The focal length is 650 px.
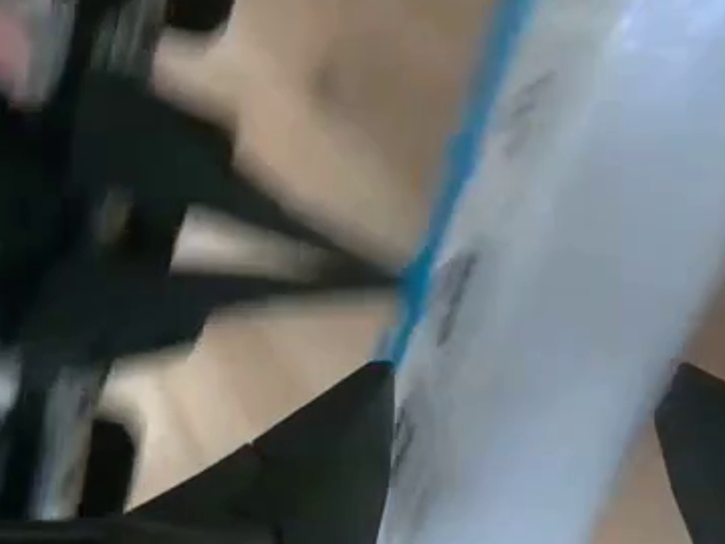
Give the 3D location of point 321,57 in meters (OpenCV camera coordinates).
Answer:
(-0.015, -0.082, 0.253)

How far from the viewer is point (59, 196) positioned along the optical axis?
179 mm

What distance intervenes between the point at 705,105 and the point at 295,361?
18.9 cm

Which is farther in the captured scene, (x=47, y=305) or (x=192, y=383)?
(x=192, y=383)

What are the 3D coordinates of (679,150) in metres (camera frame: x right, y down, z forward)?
(0.055, -0.021, 0.106)

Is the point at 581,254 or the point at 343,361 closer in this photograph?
the point at 581,254

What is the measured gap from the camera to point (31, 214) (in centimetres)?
17.6

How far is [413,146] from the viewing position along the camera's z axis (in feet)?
0.677

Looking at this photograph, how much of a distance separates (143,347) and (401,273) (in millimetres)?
76

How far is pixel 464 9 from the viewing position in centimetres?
18.9

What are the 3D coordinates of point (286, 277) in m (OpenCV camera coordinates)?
(-0.021, 0.001, 0.192)

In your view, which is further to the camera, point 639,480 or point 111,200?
point 111,200

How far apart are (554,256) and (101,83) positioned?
127mm

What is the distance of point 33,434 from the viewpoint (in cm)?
18.3

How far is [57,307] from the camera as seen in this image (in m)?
0.180

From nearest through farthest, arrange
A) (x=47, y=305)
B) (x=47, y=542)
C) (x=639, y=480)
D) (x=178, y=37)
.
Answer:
(x=47, y=542), (x=639, y=480), (x=47, y=305), (x=178, y=37)

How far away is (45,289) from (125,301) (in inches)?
0.74

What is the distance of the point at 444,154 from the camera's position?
19.4 cm

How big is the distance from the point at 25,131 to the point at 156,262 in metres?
0.044

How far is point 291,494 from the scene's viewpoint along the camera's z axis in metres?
0.064

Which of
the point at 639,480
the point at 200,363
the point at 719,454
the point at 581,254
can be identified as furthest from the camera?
the point at 200,363

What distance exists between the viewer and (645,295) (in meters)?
0.112

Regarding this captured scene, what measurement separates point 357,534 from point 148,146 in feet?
0.430
